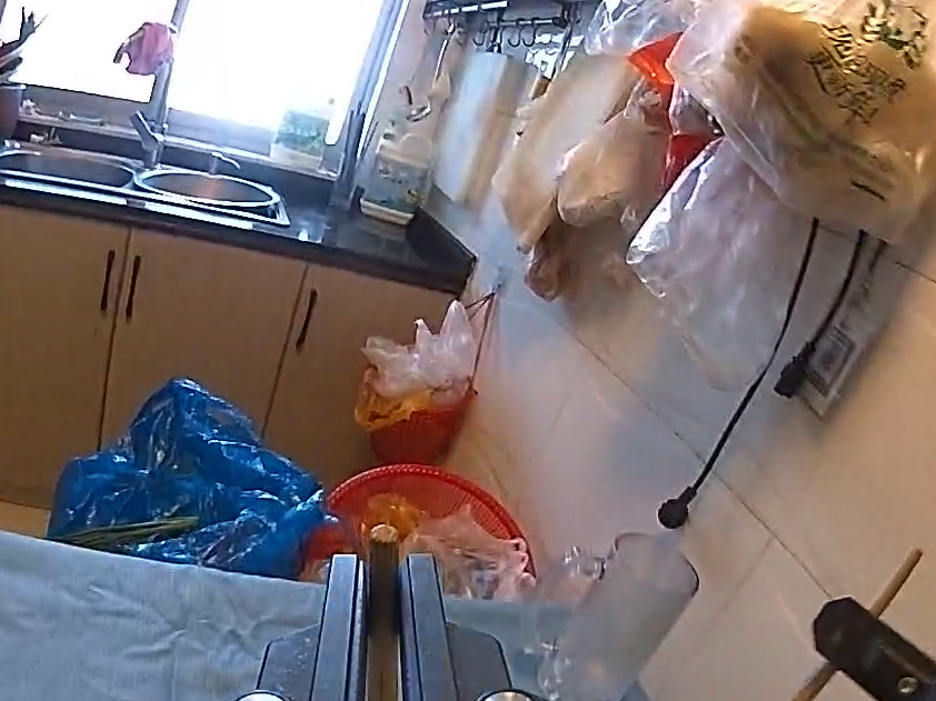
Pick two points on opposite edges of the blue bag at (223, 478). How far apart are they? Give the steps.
Real span ≈ 29.1 cm
Endpoints: (91, 454), (322, 496)
Span in the image = √((322 - 91)² + (496 - 454)²) = 235 px
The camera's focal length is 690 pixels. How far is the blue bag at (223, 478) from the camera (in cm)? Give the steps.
Distance = focal length · real span / span in the image = 690 · 29.1 / 235 = 85.4 cm
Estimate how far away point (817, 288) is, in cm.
59.6
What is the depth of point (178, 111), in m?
1.739
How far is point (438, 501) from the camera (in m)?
1.042
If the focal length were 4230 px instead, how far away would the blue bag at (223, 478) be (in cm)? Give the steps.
Distance = focal length · real span / span in the image = 4230 · 29.1 / 235 = 523.8 cm
